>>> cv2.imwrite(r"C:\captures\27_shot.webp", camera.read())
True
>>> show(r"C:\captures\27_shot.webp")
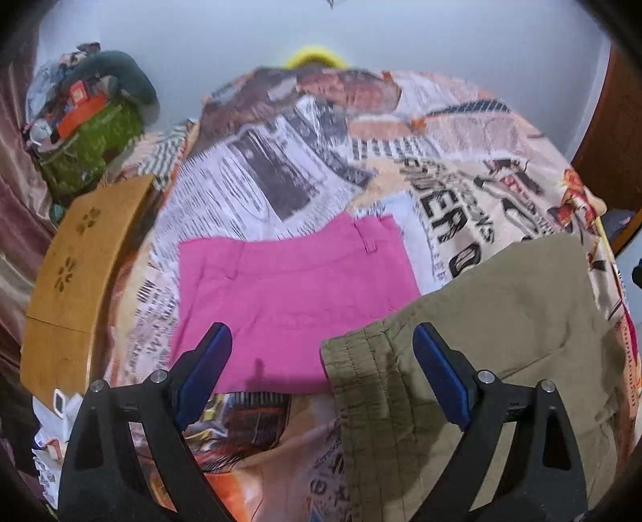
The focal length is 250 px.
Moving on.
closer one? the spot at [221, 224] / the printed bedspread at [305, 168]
The spot at [221, 224]
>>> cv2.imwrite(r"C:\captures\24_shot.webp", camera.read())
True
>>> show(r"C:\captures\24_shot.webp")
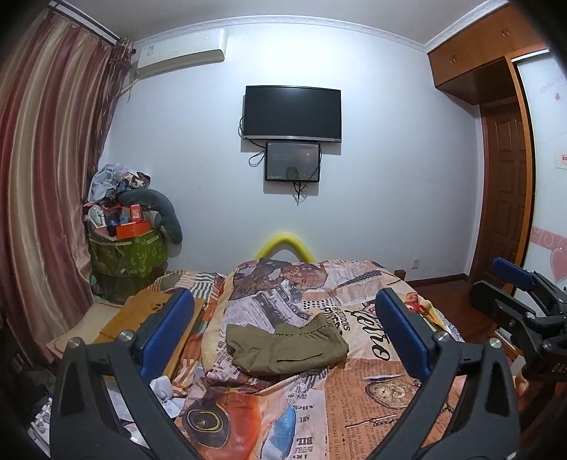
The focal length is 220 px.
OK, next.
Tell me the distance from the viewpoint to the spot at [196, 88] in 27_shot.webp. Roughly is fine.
0.93 metres
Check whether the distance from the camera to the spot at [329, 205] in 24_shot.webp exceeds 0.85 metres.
Yes
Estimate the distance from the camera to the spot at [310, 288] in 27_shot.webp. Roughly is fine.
0.24 metres
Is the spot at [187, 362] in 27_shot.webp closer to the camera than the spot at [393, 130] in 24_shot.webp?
Yes
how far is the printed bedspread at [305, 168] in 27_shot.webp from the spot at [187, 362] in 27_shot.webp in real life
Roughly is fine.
0.33 metres
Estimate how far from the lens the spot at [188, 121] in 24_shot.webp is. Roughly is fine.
1.49 metres
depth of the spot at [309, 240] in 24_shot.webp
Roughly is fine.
1.73 metres
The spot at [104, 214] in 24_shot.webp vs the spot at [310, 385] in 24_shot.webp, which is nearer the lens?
The spot at [310, 385] in 24_shot.webp
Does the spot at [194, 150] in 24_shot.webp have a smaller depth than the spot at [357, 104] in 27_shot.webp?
No
